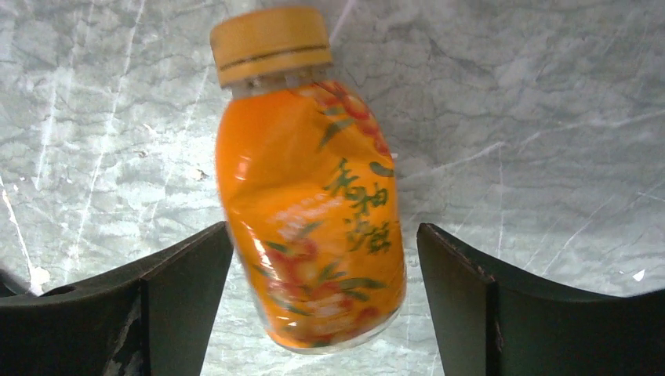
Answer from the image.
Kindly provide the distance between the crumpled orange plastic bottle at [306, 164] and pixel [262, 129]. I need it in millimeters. 17 mm
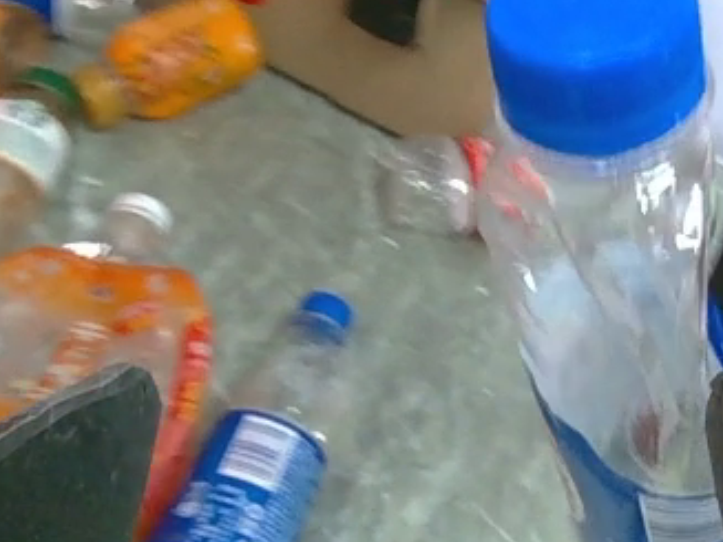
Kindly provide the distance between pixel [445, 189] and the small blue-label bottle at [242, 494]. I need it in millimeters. 261 mm
